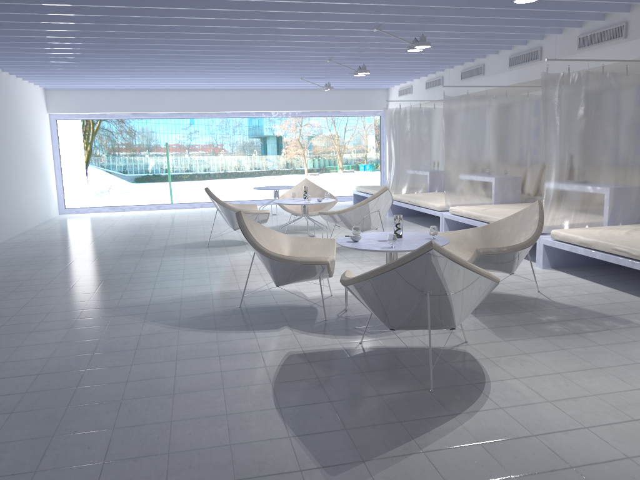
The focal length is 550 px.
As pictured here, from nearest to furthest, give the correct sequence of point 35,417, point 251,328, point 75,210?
point 35,417
point 251,328
point 75,210

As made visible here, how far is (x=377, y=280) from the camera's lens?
286cm

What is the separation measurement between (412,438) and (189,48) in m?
5.94

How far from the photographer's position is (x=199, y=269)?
226 inches

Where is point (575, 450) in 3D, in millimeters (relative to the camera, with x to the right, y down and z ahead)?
(1018, 841, 2210)

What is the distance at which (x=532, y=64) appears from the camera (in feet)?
23.1

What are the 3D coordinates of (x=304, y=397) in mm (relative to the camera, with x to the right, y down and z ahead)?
(-76, 778, 2745)

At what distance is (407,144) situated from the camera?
958 centimetres

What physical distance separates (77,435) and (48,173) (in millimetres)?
9435

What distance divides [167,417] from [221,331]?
122 cm

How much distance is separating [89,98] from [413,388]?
10.2 meters

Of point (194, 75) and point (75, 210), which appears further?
point (75, 210)

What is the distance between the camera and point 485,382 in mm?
2860

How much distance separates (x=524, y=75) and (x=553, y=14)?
1.62m

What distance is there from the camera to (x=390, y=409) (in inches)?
102

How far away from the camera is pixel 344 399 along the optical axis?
2714mm

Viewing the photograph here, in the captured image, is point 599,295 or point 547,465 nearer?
point 547,465

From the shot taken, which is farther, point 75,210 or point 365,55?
point 75,210

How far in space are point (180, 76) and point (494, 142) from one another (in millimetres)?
5396

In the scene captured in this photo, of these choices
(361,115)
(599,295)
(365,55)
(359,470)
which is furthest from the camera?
(361,115)

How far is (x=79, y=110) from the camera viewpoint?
430 inches

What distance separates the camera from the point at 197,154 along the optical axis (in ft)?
43.5

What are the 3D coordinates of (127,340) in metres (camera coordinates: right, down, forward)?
(-1.26, 0.66, 3.62)
